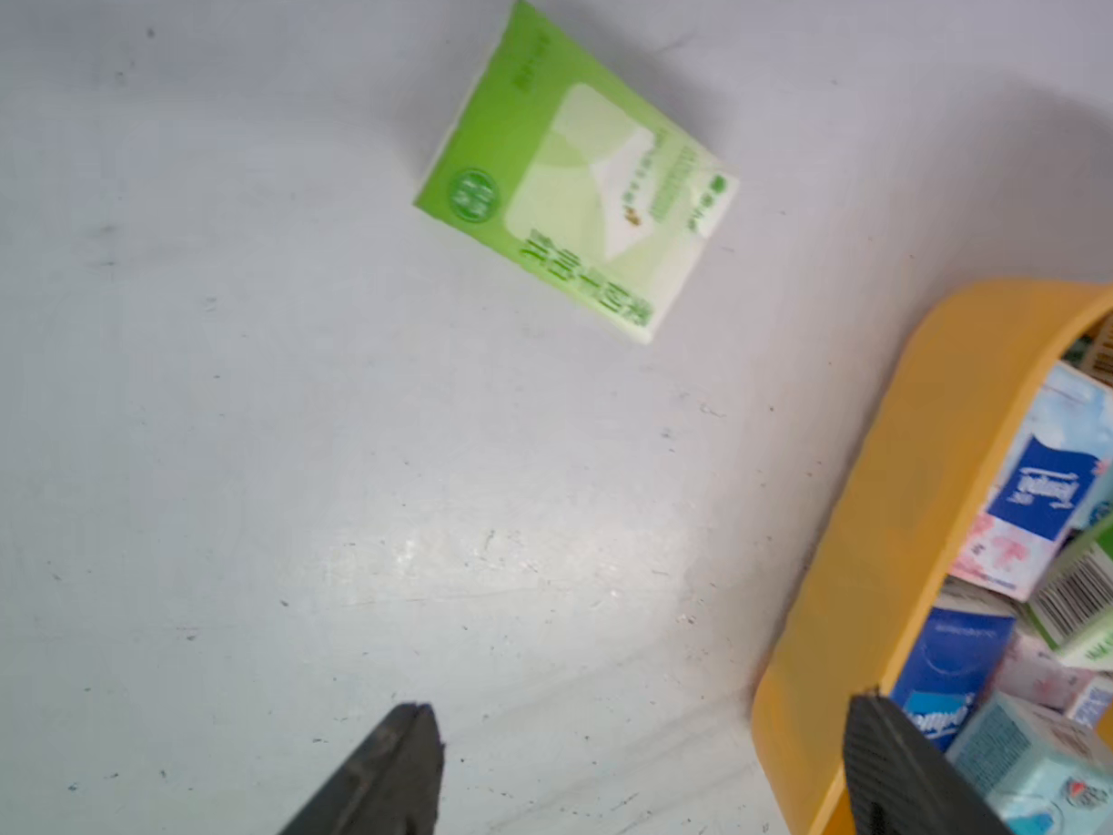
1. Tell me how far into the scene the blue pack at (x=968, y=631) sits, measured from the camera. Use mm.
The camera is 210 mm from the blue pack at (x=968, y=631).
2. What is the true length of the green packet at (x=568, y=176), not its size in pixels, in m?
I'd guess 0.068 m.
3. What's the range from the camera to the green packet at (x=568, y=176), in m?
Looks like 0.151 m.
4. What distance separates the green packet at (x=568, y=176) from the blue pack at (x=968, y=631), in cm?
~19.3 cm
